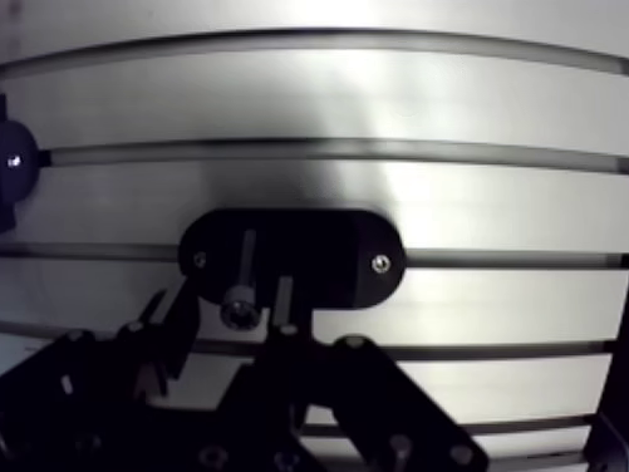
The spot at (59, 85) closer than 500 mm to the lens? Answer: Yes
What's the length of the vector from the spot at (38, 261) to the spot at (214, 399), in millimeters? Leave out the unit. Answer: 125
Distance of the spot at (247, 171) from the lens, in millimeters? Leave out the unit. Answer: 216
The spot at (38, 261) — depth, in millimeters? Leave out the unit. Answer: 236
How far from the camera would you say the spot at (214, 399) is, in millimeters? Leave out the unit. Answer: 247
What's the depth to the spot at (455, 142), in millimeters? Leave out the unit. Answer: 206
